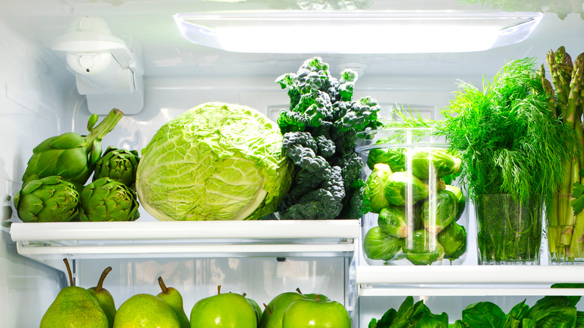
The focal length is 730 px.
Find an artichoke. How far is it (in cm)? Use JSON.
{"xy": [71, 152], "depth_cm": 96.9}
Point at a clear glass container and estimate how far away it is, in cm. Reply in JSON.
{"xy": [412, 199], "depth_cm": 94.0}
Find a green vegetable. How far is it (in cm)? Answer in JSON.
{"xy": [507, 144], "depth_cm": 96.7}
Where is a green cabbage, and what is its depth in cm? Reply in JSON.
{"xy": [214, 165], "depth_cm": 90.9}
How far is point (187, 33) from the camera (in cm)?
99.3
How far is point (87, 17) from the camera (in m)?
0.965
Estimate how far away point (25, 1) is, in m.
0.925
